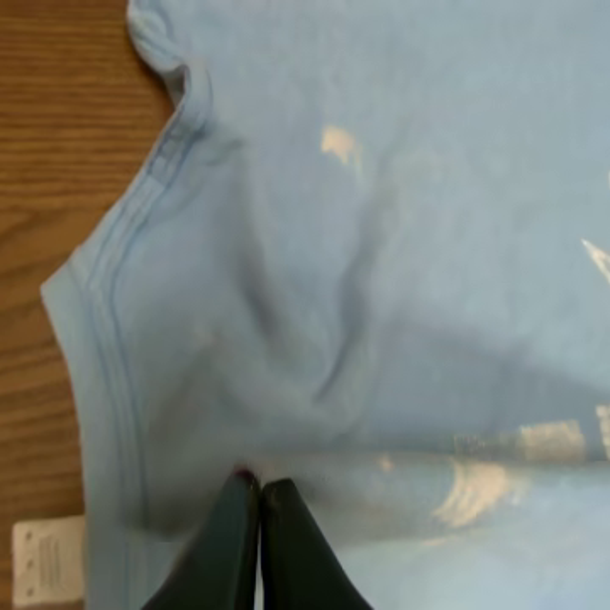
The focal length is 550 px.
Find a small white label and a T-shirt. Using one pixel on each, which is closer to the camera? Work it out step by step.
Small white label: at (48, 541), depth ≈ 18.3 cm
T-shirt: at (443, 251), depth ≈ 21.6 cm
Depths: 18.3 < 21.6
Answer: small white label
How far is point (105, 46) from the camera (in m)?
0.221
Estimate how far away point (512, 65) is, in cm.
23.6
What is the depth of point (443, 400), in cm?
20.5
